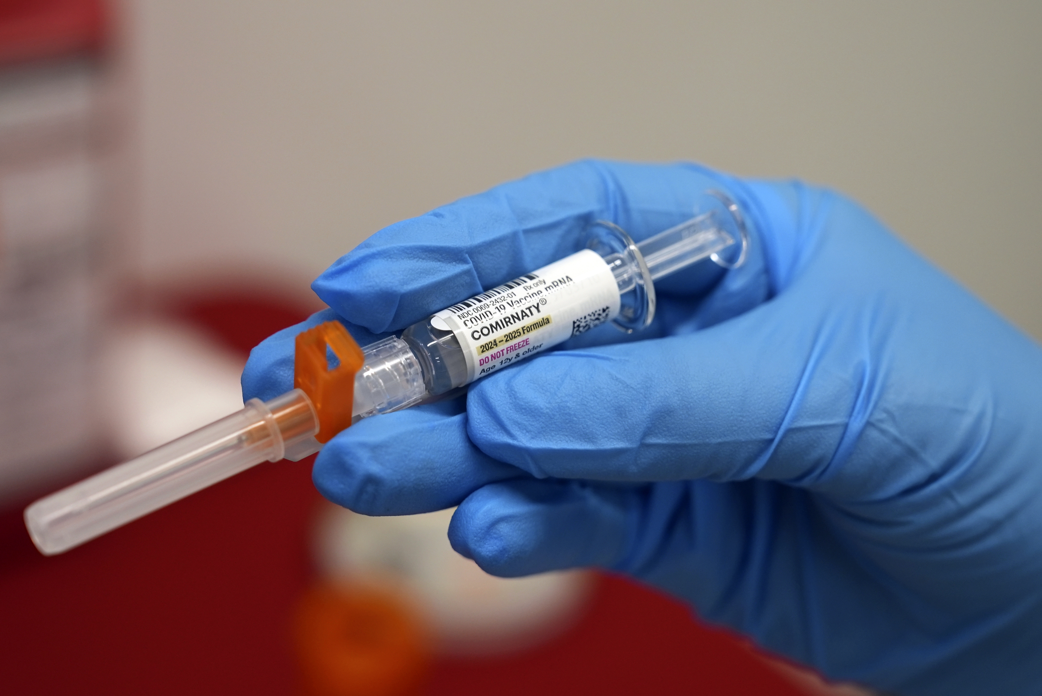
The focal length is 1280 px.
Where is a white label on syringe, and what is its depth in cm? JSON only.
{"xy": [531, 311], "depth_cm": 18.4}
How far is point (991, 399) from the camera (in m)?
0.208
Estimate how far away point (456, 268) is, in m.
0.191
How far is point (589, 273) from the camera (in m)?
0.189
